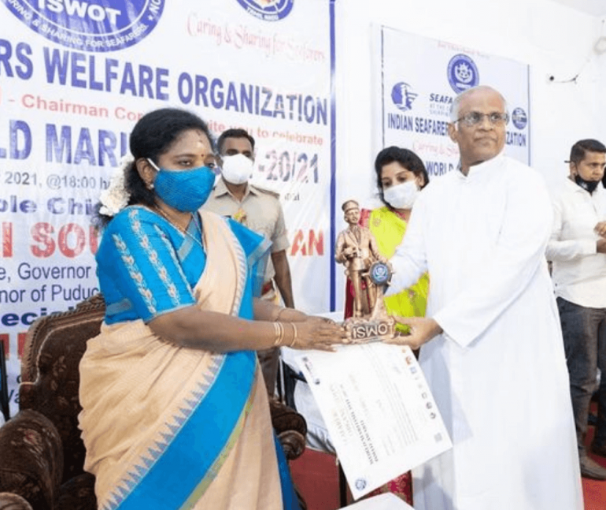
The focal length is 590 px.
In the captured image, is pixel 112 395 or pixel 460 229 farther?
pixel 460 229

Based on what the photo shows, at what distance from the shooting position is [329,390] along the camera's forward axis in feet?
4.28

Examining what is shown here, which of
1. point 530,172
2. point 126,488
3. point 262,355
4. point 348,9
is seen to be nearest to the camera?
point 126,488

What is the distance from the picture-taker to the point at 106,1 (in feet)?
9.39

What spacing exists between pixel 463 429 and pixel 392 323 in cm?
52

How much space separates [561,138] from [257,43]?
10.0ft

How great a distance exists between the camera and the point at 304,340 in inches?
53.1

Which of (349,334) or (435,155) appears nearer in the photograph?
(349,334)

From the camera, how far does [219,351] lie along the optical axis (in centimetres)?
131

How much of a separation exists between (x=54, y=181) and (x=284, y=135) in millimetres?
1326

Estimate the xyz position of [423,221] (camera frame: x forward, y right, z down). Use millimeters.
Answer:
(2004, 408, -112)

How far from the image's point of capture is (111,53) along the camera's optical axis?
9.45 feet

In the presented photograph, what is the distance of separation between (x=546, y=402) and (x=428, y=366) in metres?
0.36

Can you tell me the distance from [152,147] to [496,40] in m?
4.01

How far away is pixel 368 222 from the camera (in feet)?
9.25

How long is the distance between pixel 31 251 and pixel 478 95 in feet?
6.67

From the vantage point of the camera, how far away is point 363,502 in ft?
4.70

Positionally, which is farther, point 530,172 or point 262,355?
point 262,355

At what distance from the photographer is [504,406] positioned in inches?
68.9

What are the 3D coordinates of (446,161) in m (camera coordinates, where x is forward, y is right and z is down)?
(4.30, 1.04, -0.67)

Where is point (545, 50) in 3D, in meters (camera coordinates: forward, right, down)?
(4.99, 2.03, -1.71)

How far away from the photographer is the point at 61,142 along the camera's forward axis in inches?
108

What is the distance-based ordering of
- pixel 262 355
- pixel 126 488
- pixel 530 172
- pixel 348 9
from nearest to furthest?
1. pixel 126 488
2. pixel 530 172
3. pixel 262 355
4. pixel 348 9
